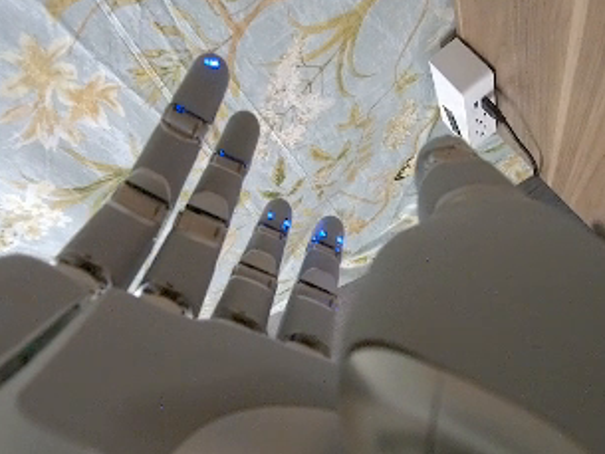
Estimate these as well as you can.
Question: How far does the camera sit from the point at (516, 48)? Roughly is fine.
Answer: 468 mm

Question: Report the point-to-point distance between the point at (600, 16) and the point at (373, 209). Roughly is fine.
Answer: 487 mm

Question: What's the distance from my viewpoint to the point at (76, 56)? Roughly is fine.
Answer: 355 mm

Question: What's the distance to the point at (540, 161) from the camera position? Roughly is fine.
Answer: 590 mm

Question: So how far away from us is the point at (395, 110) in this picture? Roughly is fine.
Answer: 628 mm

